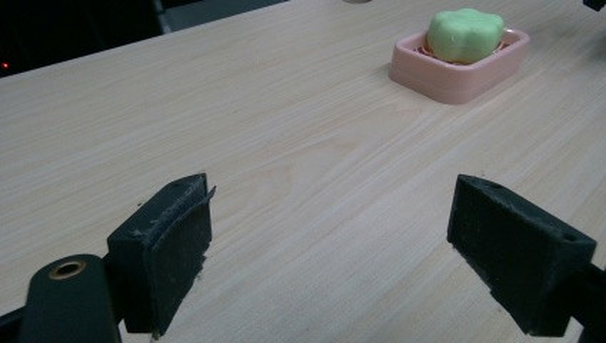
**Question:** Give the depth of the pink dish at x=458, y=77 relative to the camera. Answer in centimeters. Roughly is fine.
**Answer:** It's roughly 27 centimeters from the lens.

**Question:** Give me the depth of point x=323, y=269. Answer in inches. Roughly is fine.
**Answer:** Point x=323, y=269 sits about 7 inches away.

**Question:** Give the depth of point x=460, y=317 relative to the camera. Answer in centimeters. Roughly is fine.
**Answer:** Approximately 15 centimeters.

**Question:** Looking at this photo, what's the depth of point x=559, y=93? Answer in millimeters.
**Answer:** About 287 millimeters from the camera.

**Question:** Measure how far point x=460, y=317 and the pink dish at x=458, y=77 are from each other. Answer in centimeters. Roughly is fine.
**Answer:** Around 20 centimeters.

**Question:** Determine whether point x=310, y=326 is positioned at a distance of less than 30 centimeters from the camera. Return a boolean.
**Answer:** True

